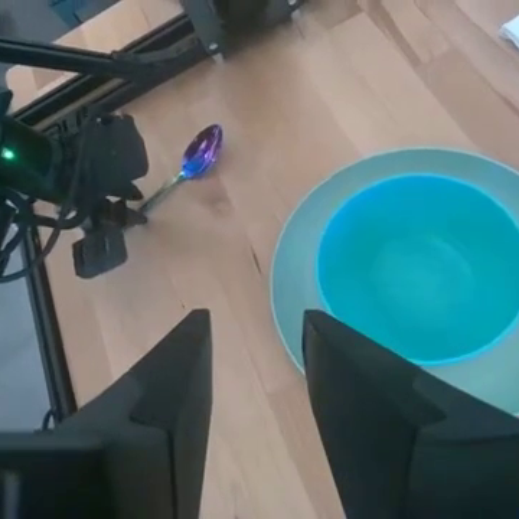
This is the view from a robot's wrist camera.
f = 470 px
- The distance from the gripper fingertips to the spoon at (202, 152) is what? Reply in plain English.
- The distance from the fingertips to the spoon at (202, 152) is 43.8 cm.
